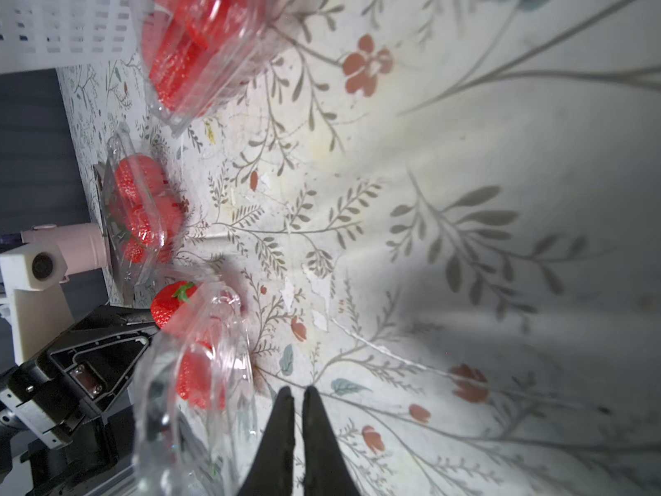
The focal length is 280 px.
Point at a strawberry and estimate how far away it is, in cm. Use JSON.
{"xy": [179, 292], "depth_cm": 19.5}
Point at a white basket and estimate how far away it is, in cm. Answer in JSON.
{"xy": [8, 35], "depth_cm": 17.6}
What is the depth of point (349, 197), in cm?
11.2
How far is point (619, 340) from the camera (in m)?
0.064
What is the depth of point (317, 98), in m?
0.115
